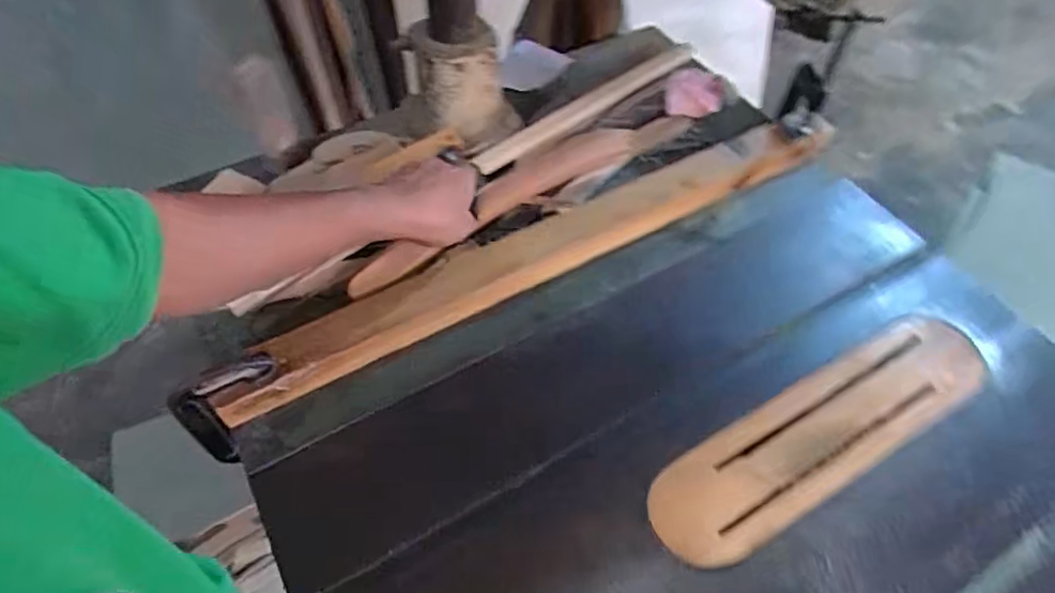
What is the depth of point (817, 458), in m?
0.576
